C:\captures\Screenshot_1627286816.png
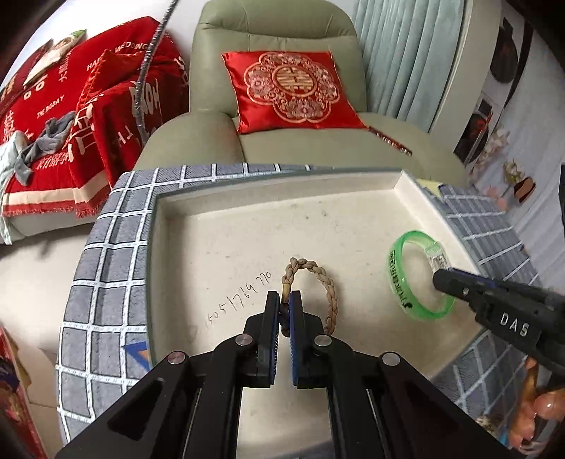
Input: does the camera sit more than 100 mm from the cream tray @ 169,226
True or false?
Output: True
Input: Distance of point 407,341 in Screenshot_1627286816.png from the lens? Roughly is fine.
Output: 144 mm
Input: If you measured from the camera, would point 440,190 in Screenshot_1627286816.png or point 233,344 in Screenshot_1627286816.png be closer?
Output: Point 233,344 in Screenshot_1627286816.png
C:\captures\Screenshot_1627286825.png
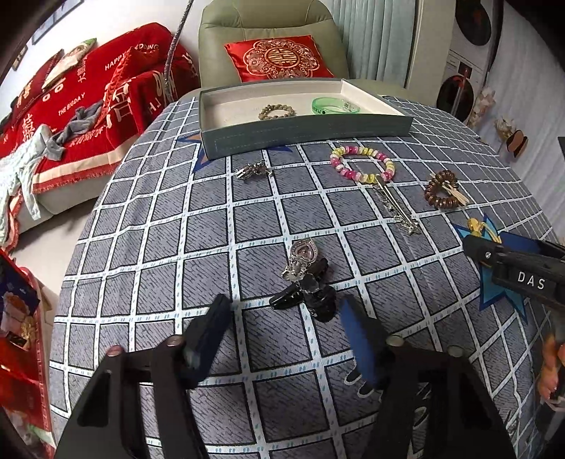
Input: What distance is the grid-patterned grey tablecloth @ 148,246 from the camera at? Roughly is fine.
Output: 151 mm
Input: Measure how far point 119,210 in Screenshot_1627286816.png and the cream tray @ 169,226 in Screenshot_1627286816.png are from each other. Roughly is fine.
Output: 84 mm
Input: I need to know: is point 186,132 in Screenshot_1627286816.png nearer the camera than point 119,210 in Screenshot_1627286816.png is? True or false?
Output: False
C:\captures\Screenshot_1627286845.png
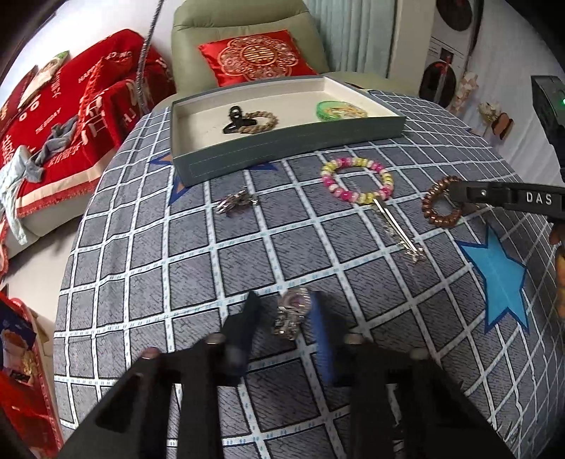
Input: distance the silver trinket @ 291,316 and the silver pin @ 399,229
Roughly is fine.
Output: 105 mm
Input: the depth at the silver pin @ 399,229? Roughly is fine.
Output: 153 mm
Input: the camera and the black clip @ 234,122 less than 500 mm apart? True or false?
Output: True
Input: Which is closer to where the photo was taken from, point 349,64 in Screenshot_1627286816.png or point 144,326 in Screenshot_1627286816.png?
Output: Point 144,326 in Screenshot_1627286816.png
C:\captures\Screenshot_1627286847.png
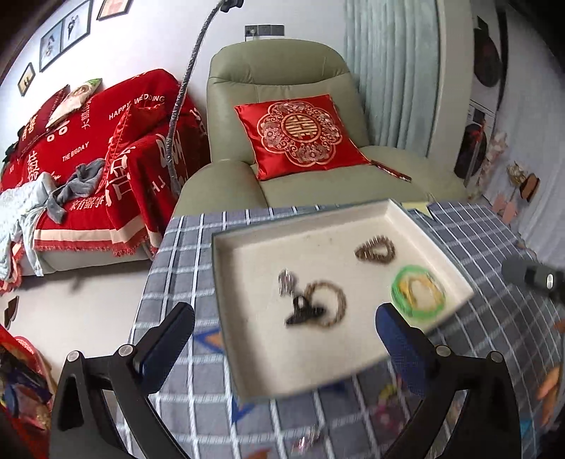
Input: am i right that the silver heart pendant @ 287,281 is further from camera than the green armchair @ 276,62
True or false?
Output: False
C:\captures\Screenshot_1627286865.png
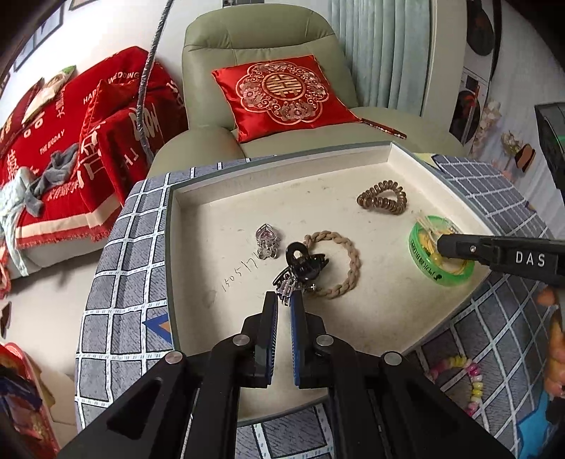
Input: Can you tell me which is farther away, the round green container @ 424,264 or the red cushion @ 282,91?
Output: The red cushion
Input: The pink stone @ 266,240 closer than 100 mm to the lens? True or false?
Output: False
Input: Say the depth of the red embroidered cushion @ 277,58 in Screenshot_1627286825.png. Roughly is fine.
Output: 647 mm
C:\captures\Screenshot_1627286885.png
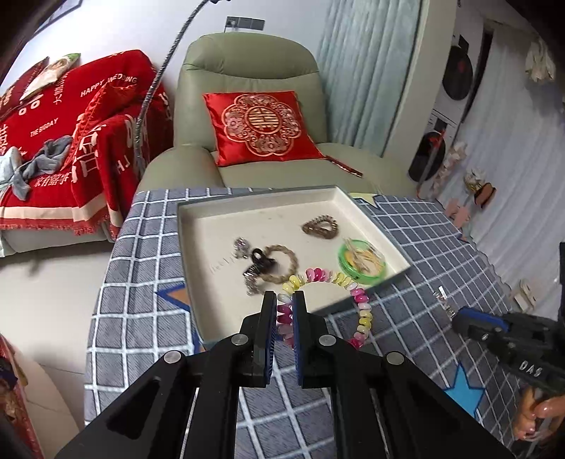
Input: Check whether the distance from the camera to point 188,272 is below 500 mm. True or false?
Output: True
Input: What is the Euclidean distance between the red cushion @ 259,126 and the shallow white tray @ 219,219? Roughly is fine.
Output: 559 mm
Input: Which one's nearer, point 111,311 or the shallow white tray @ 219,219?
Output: Point 111,311
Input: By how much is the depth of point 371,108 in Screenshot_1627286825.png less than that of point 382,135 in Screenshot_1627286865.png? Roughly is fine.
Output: 228 mm
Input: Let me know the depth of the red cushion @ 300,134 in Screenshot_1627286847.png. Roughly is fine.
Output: 703 mm
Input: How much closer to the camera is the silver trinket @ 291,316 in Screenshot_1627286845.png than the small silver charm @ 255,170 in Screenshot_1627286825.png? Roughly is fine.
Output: 71 mm
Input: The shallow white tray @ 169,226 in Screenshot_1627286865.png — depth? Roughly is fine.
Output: 163 mm
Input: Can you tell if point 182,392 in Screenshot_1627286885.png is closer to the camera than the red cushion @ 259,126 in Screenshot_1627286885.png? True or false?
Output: True
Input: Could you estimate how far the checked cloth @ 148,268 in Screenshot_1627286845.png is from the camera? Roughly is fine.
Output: 142 mm
